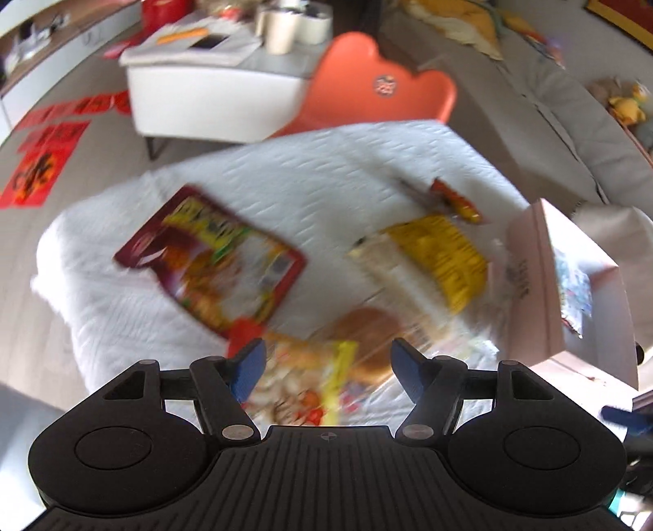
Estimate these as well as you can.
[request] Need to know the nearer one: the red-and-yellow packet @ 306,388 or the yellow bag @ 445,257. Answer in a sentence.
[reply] It looks like the red-and-yellow packet is nearer.
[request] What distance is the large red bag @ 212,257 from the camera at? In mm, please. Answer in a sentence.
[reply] It's roughly 205 millimetres from the lens.
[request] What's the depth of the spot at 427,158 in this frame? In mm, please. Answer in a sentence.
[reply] Its depth is about 365 millimetres.
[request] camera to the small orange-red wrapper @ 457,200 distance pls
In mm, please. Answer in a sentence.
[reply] It's roughly 275 millimetres from the lens.
